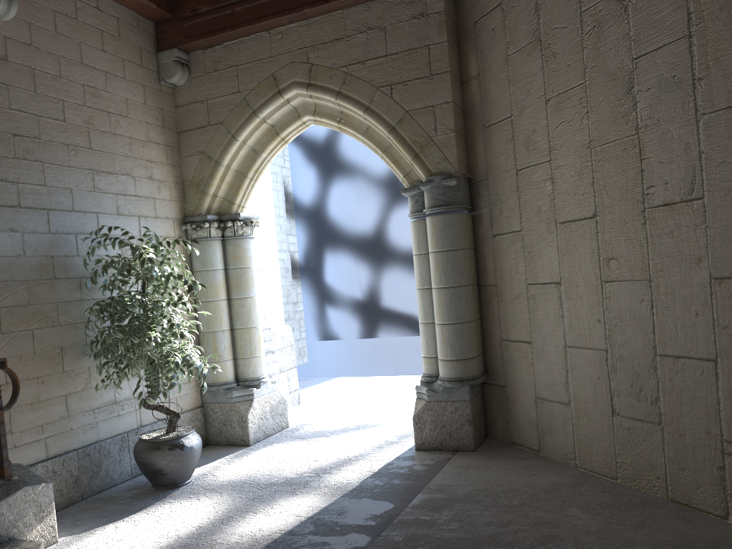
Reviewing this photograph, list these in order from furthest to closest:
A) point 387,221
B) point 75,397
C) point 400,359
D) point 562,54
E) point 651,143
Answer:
point 400,359, point 387,221, point 75,397, point 562,54, point 651,143

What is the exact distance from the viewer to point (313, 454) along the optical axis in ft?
14.1

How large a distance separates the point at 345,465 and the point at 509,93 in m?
2.47

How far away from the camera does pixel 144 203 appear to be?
4400 mm

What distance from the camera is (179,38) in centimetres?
454

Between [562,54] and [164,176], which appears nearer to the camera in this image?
[562,54]

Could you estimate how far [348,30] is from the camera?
165 inches

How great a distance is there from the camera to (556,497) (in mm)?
3111

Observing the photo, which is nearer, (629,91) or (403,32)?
(629,91)

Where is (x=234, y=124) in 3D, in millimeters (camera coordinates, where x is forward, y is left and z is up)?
(4575, 948, 1295)

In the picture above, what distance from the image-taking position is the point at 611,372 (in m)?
3.20

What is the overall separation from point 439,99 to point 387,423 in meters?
2.48

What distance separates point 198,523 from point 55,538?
680mm

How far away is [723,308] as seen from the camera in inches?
102

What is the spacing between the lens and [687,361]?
9.08 ft

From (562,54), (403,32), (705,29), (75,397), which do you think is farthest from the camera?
(403,32)

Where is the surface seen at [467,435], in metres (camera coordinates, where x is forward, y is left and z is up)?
(4.02, -0.65, -0.84)

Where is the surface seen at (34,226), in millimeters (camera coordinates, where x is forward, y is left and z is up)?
(3582, 1874, 440)

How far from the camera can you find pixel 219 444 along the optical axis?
15.7ft

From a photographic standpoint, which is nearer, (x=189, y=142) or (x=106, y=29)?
(x=106, y=29)

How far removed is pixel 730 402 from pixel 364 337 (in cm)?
404

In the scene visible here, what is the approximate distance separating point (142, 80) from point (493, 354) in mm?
3098

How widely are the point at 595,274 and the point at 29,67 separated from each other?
3.35 metres
